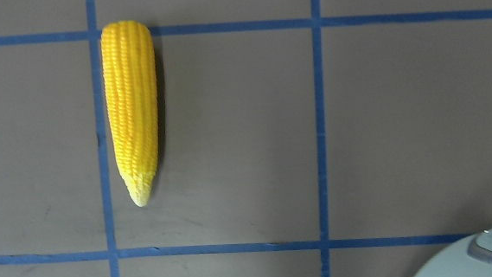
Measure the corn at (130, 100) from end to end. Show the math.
Actual size ≈ 18.4 cm
Edge pixels: (125, 20), (138, 205)
Size in pixels = √((138 − 125)² + (205 − 20)²) = 185 px
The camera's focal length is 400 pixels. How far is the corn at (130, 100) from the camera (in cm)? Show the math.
Depth = focal length × actual size ÷ size in pixels = 400 × 18.4 ÷ 185 = 39.8 cm
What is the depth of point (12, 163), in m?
0.445
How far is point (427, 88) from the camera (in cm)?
42.9
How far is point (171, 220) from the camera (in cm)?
44.9
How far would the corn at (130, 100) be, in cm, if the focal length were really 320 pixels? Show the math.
Depth = focal length × actual size ÷ size in pixels = 320 × 18.4 ÷ 185 = 31.8 cm
